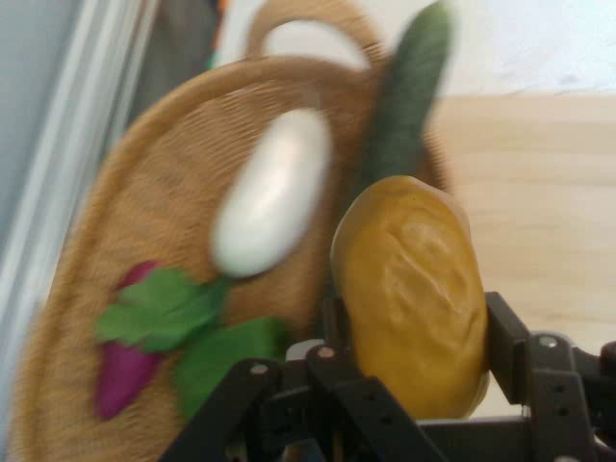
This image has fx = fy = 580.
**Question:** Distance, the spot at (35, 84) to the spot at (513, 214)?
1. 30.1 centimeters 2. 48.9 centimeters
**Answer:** 2. 48.9 centimeters

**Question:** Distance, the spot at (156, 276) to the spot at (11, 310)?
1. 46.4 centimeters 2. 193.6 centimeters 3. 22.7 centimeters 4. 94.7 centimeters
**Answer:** 3. 22.7 centimeters

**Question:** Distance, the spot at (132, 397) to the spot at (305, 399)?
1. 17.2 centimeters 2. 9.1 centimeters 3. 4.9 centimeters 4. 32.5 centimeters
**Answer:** 4. 32.5 centimeters

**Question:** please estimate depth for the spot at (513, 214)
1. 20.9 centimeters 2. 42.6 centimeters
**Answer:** 2. 42.6 centimeters

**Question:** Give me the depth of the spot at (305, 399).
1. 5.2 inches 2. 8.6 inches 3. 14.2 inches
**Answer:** 1. 5.2 inches

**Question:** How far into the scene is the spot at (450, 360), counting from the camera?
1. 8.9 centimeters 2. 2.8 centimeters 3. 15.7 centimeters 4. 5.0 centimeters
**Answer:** 3. 15.7 centimeters

